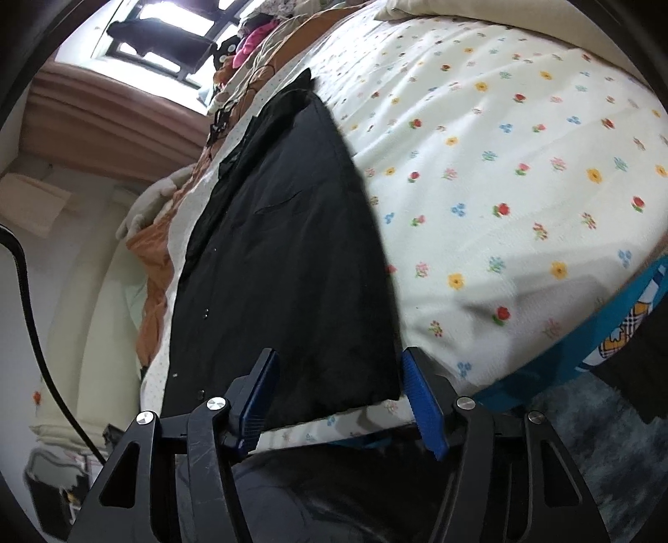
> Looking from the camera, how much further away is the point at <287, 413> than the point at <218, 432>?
by 0.07 m
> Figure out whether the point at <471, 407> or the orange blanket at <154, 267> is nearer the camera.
The point at <471, 407> is closer.
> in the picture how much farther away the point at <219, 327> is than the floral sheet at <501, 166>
It's 0.15 m deeper.
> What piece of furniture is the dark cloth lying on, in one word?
Bed
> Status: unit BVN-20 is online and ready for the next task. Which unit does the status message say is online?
BVN-20
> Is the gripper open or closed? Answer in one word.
Open
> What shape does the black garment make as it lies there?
A long, tapering shape
